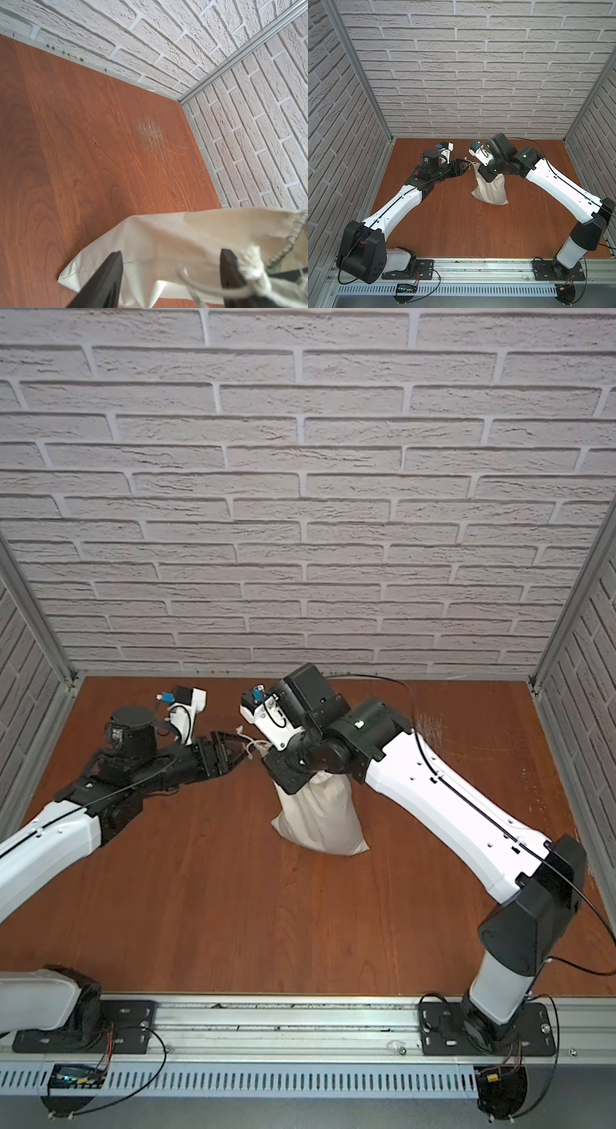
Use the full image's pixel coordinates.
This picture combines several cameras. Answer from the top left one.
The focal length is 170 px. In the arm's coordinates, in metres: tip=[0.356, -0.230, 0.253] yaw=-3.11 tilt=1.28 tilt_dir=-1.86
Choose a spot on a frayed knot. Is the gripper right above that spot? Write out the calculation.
Frayed knot: pixel (253, 262)
Where the gripper would land: (38, 285)
Offset right in the image ≈ 0.009 m
Offset up in the image ≈ -0.006 m (as if seen from straight overhead; perspective puts the point's pixel above the landing spot)
Image right, in the arm's axes = (cos(yaw), sin(yaw)) = (cos(-3.11), sin(-3.11)) = (-1.000, -0.032)
Image up, in the arm's axes = (-sin(yaw), cos(yaw)) = (0.032, -1.000)
Move = offset right * image right + offset up * image up = 0.009 * (-1.000, -0.032) + (-0.006) * (0.032, -1.000) = (-0.009, 0.006) m
Goal = tip + move = (0.356, -0.230) + (-0.009, 0.006) = (0.347, -0.224) m
Length of the move = sqrt((-0.009)^2 + 0.006^2) = 0.011 m
Lined up (within 0.02 m)? 0.011 < 0.02, so yes
